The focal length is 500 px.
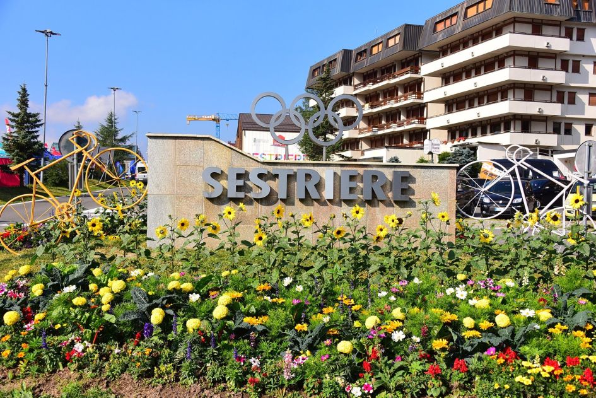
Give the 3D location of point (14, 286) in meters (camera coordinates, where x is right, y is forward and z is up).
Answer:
(-2.47, 4.33, -0.76)

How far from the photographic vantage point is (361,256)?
5.17m

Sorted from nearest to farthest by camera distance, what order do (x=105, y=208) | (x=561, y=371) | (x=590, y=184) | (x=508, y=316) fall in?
(x=561, y=371)
(x=508, y=316)
(x=590, y=184)
(x=105, y=208)

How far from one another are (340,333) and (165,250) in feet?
8.32

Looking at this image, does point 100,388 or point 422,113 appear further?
point 422,113

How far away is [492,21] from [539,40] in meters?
3.66

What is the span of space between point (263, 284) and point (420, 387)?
65.8 inches

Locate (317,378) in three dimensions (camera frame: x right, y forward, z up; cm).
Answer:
(12, 312, -112)

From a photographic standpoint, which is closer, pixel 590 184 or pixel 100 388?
pixel 100 388

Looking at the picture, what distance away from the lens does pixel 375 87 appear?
174ft

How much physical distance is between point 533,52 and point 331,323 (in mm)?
40596

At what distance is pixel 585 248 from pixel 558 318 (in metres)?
1.43

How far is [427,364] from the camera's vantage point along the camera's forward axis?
10.3 ft

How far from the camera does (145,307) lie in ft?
11.8

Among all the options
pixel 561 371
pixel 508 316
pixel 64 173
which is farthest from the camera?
pixel 64 173

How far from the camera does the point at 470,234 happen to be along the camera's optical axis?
550 cm

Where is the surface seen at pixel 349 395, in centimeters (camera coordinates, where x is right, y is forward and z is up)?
(32, 304, -120)

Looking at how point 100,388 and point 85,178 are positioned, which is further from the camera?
point 85,178

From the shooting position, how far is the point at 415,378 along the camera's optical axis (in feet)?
10.0

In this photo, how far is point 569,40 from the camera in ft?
124

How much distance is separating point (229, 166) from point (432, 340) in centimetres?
632

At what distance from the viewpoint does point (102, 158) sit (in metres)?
15.9

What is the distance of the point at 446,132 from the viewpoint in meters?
45.1
